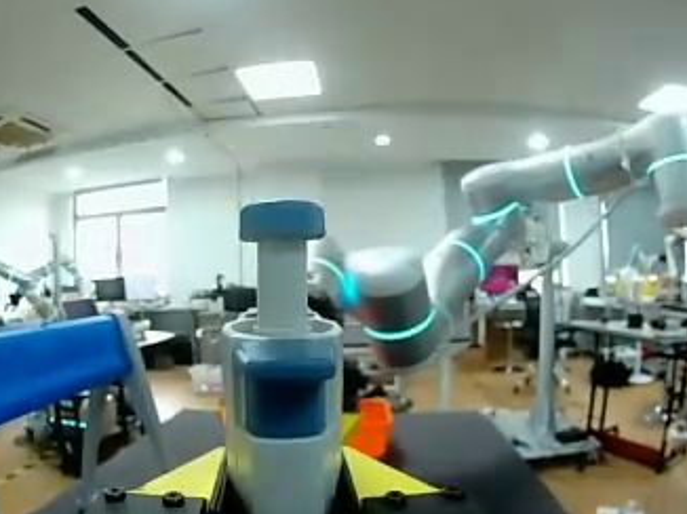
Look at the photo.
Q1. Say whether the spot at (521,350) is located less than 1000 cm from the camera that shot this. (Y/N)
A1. Y

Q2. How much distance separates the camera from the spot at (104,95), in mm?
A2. 3145 mm.

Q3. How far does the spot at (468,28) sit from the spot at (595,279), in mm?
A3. I get 4360 mm.

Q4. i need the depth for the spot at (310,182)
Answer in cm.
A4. Depth: 560.4 cm.

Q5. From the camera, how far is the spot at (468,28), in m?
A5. Roughly 2.676 m from the viewpoint.

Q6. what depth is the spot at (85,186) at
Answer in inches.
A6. Its depth is about 214.8 in.

